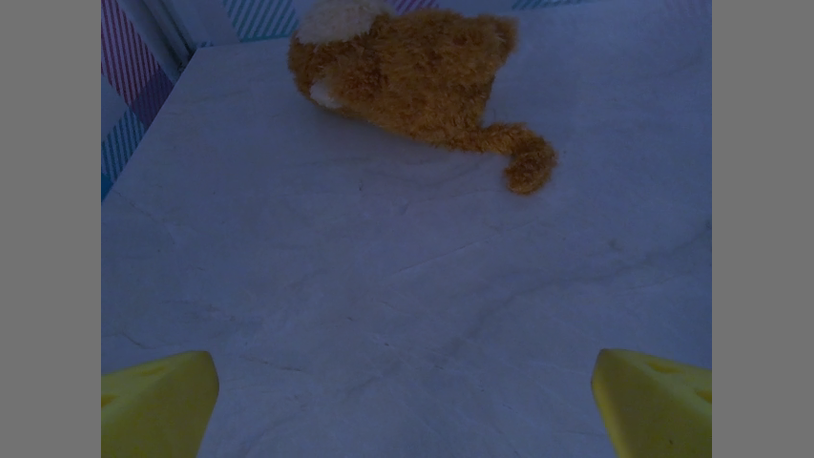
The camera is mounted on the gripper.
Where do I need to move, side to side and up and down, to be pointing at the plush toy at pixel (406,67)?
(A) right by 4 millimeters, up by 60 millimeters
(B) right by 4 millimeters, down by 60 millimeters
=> (A)
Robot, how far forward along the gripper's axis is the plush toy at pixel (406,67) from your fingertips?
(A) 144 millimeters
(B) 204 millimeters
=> (B)
